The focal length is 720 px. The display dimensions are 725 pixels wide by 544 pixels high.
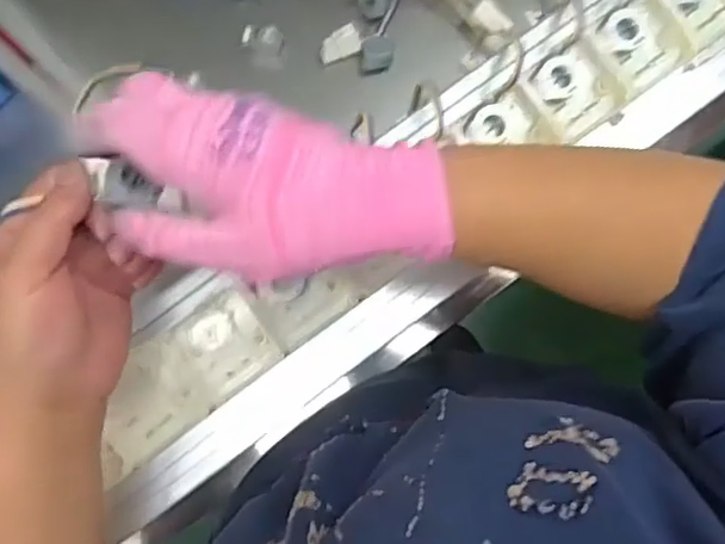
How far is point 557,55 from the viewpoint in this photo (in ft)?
1.398

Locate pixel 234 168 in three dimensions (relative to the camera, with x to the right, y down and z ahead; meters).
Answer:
(-0.050, -0.040, 0.281)

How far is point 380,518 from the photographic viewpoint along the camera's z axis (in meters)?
0.283

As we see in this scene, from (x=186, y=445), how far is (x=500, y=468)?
0.220m

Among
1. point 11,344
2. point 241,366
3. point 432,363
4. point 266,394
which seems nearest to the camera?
point 11,344

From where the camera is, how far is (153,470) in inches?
16.03

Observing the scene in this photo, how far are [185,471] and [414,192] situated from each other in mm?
227

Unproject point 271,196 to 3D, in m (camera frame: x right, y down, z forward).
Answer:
(-0.036, -0.030, 0.285)

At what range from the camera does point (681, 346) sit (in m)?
0.299

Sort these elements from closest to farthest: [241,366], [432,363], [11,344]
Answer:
[11,344], [241,366], [432,363]

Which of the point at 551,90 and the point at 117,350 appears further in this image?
the point at 551,90

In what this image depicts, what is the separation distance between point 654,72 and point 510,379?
230mm

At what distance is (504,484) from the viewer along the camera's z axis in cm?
26.1

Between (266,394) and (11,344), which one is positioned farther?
(266,394)

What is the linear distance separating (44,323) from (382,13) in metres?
0.374

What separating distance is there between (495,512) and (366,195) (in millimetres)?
131

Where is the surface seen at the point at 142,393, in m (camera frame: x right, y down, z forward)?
(-0.125, 0.069, 0.409)

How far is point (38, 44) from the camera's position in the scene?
1.772 feet

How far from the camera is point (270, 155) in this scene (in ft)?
0.942

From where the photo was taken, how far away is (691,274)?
30.6 cm

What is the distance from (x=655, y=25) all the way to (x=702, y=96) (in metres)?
0.053

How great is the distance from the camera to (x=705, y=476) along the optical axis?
24.0 centimetres

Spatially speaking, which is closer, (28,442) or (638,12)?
(28,442)
